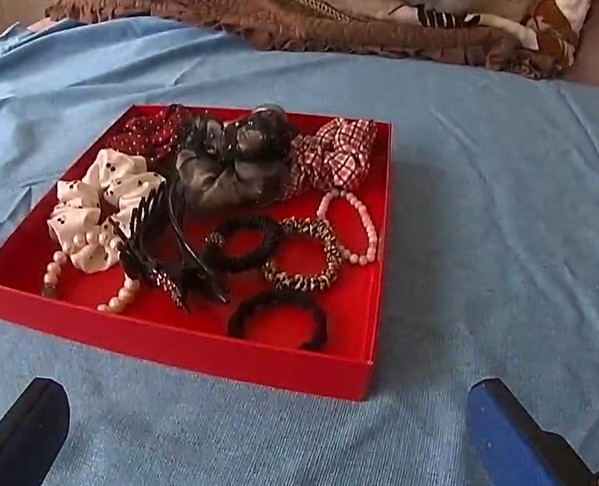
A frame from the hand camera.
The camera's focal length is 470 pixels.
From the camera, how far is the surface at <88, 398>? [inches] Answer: Approximately 8.7 inches
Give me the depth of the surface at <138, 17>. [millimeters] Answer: Approximately 612 millimeters
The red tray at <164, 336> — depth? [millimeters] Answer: Approximately 221 millimeters
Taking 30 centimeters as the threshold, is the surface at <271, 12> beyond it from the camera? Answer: Yes
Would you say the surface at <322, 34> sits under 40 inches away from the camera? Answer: Yes
